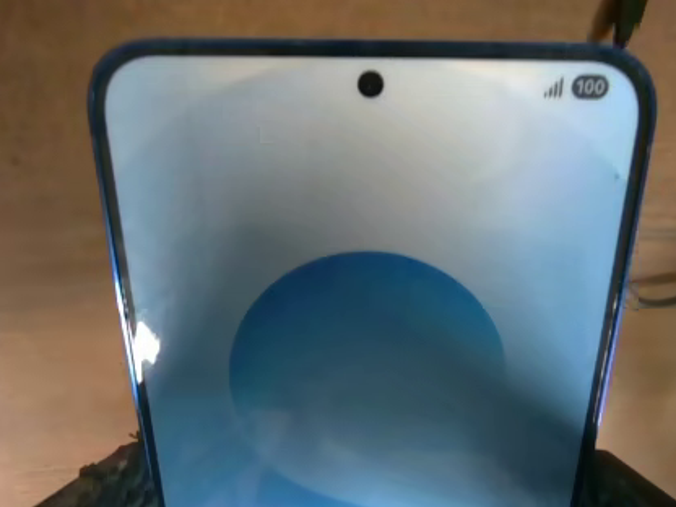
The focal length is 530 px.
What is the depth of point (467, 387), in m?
0.085
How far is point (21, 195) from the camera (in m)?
0.189
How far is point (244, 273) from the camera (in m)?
0.079
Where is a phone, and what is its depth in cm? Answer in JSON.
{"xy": [372, 192], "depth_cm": 7.5}
